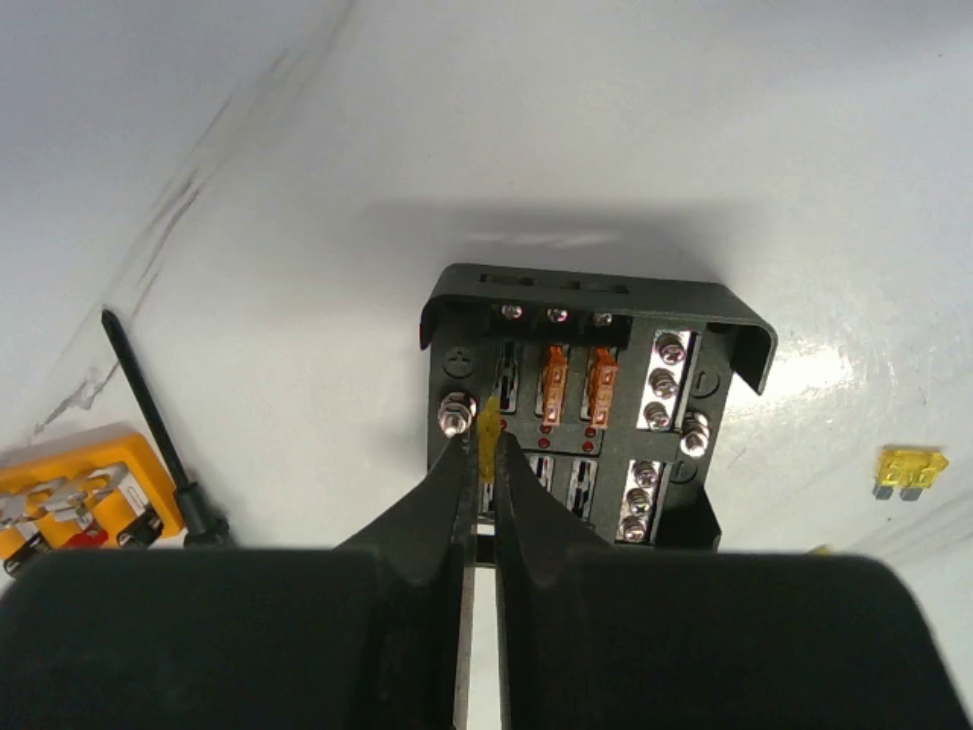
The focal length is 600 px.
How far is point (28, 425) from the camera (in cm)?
21.0
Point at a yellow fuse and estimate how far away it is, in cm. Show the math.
Pixel: (906, 470)
Edges: (877, 474), (937, 474)
Apparent size = 937 − 877 = 60 px
Physical size ≈ 1.8 cm
Distance from the camera = focal length × physical size / apparent size = 600 × 1.8 / 60 = 18.0 cm
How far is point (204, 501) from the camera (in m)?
0.213
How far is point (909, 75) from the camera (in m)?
0.148
